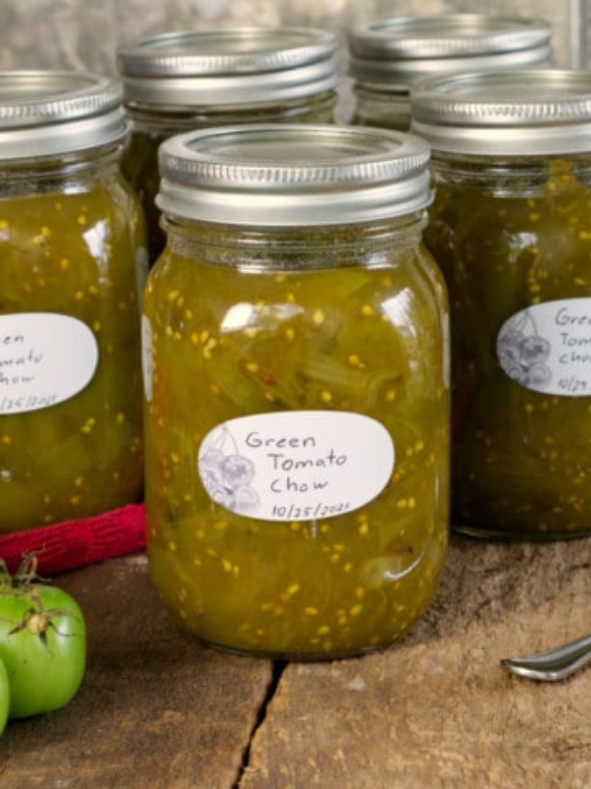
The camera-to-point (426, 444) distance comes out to seventy-two centimetres.
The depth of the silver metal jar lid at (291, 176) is sixty-nine centimetres.
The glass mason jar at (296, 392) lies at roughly seventy centimetres from the camera.
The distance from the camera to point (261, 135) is seventy-five centimetres.
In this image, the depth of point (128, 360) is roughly seventy-nine centimetres.
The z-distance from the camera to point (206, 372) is seventy centimetres.
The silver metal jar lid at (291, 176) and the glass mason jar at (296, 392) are six centimetres apart.
